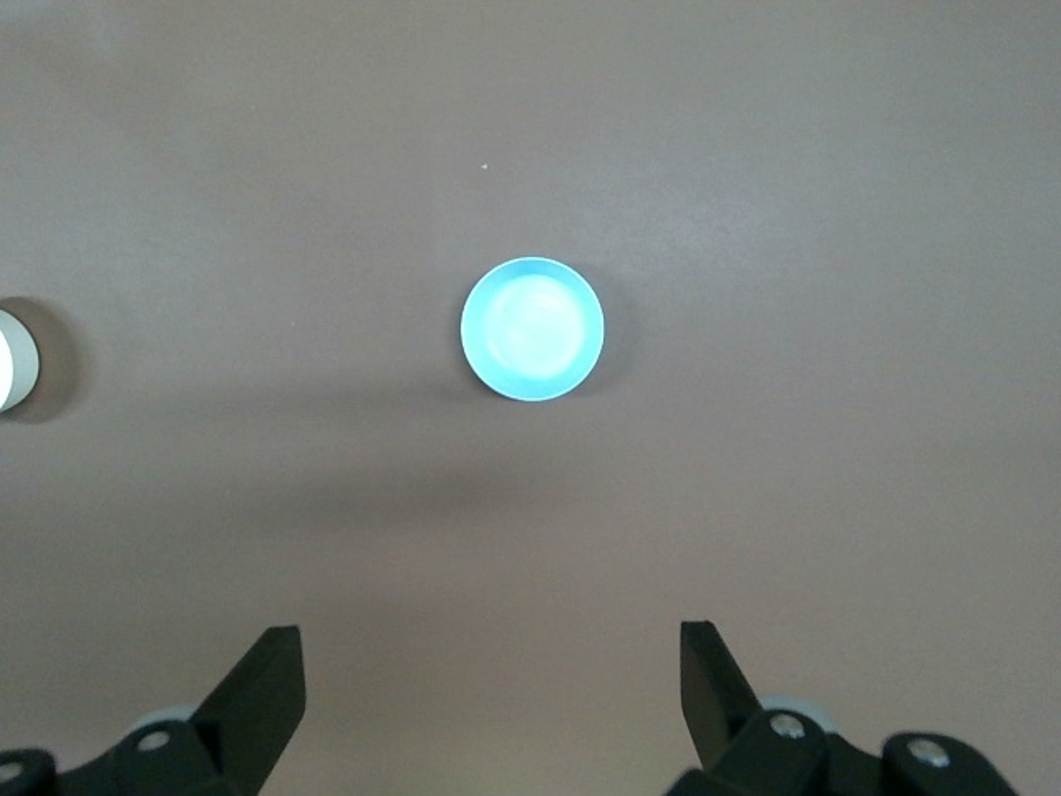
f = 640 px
[request] width check, the blue bowl at (532,329) vs 7.6 cm: is it wider
(Y/N)
[reply] Y
[request] how far the blue bowl at (532,329) from the white bowl at (15,357)
I need it in centimetres. Leave out the unit.
[reply] 45.6
[request] How far does the camera sit from the blue bowl at (532,329)? I need it in centimetres. Leave out the unit.
[reply] 57.3
